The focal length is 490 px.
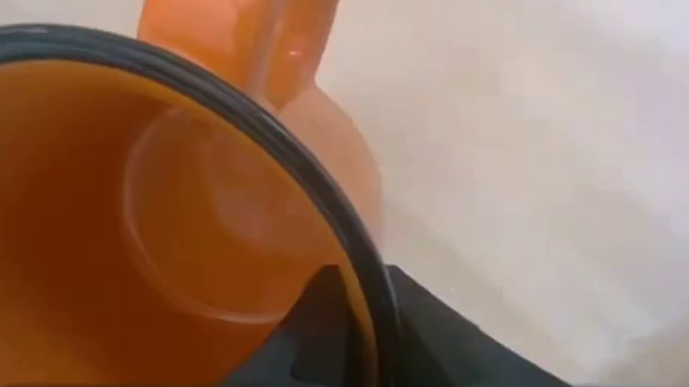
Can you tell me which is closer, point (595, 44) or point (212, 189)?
point (212, 189)

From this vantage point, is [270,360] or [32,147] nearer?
[270,360]

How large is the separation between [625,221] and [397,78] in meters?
0.161

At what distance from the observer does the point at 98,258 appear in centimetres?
15.0

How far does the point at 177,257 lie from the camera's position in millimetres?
162

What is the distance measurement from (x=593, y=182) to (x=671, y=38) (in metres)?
0.087

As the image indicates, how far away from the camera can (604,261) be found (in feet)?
1.006

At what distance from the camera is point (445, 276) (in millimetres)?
319

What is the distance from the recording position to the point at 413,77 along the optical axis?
11.90 inches

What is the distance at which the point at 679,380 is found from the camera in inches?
12.33

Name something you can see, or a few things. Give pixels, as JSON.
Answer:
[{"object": "handle", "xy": [243, 18]}]

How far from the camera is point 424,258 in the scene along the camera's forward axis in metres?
0.318

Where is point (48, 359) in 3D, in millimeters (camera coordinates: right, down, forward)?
(-82, 46, 127)

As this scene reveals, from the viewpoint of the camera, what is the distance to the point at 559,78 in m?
0.294

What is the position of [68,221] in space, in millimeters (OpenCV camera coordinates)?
(-85, 8, 144)

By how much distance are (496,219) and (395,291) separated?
0.234 m

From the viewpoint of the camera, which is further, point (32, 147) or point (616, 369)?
point (616, 369)

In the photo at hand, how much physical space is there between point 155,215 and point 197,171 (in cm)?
2.1
